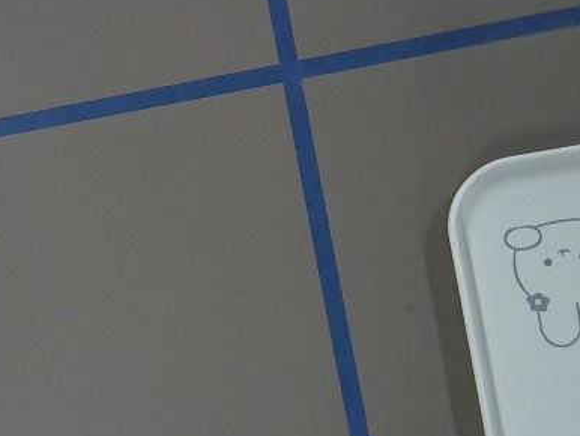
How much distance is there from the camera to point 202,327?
14.31 inches

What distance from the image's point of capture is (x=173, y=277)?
14.26 inches

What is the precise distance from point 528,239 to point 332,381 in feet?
0.40

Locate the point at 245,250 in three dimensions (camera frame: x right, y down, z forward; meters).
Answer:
(-0.023, 0.017, 0.363)

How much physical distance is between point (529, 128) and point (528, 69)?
3.0 centimetres

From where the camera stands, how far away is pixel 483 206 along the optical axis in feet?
1.20

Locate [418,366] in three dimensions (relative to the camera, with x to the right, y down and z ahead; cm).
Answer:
(6.5, 7.5, 36.7)

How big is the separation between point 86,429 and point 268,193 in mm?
156

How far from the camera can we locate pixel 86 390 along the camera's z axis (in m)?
0.36

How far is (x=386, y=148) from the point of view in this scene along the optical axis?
36.4cm

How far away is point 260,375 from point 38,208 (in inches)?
5.73

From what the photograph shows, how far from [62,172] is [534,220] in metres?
0.24

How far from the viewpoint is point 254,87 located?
36.1cm

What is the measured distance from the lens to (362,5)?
36.2 cm

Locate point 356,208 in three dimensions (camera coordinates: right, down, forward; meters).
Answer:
(0.034, -0.005, 0.365)

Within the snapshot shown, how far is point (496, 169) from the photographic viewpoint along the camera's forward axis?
36.0 centimetres

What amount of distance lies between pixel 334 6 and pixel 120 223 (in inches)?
6.23

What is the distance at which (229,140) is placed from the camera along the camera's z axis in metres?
0.36
